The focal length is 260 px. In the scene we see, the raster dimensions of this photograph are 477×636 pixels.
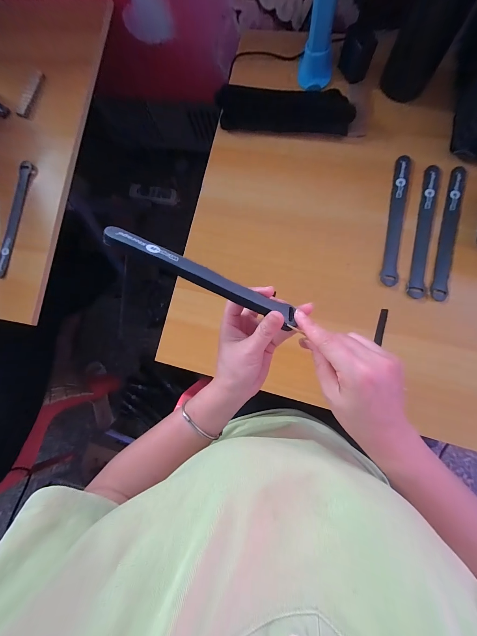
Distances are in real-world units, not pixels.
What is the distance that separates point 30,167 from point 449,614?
72.7 cm

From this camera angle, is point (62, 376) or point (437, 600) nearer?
point (437, 600)

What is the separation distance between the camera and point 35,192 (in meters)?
0.444

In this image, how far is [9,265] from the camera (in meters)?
0.430

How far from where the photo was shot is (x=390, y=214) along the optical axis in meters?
0.386

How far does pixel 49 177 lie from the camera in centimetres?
44.9

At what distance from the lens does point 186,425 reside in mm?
292

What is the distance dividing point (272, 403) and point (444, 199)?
0.429 m

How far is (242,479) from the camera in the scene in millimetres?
200

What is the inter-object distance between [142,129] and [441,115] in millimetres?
942

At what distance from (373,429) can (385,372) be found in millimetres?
53

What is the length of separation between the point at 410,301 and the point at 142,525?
0.405 m

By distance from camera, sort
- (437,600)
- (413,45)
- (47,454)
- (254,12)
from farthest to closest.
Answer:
1. (47,454)
2. (254,12)
3. (413,45)
4. (437,600)

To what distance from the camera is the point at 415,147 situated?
1.317 ft

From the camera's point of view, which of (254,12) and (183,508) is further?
(254,12)

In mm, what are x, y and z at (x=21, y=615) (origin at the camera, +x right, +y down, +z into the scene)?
(-114, 156, 134)

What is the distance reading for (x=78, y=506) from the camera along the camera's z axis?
0.745 feet

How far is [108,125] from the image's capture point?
886 mm

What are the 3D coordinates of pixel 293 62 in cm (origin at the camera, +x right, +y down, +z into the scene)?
(10.0, -46.8, 46.7)

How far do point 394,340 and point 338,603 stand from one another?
30.1 centimetres

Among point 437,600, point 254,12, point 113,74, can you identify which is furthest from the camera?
point 113,74

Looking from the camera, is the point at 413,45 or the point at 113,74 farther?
the point at 113,74

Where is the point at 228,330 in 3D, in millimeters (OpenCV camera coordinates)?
(-11, 14, 277)
